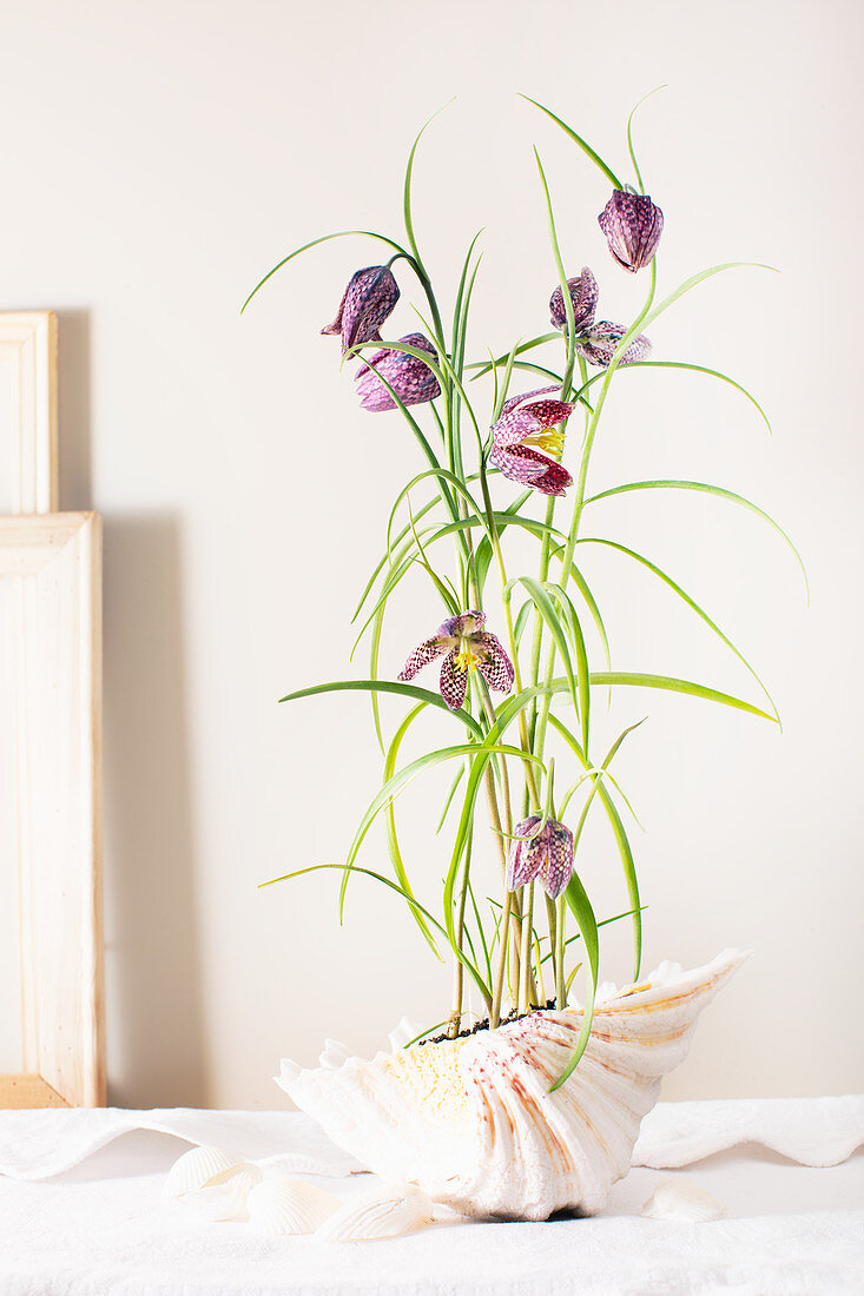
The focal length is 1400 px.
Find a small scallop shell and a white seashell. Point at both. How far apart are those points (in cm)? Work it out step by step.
Small scallop shell: at (377, 1216), depth ≈ 61.5 cm
White seashell: at (513, 1105), depth ≈ 61.0 cm
Gap across the image ≈ 7.7 cm
Depth gap = 61.5 - 61.0 = 0.5 cm
Distance = sqrt(gap across the image^2 + depth gap^2) = sqrt(7.7^2 + 0.5^2) = 7.7 cm
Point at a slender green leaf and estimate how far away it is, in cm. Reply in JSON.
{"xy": [619, 842], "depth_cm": 63.3}
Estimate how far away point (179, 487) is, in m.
0.913
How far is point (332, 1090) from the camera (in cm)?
66.5
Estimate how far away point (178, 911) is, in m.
0.895
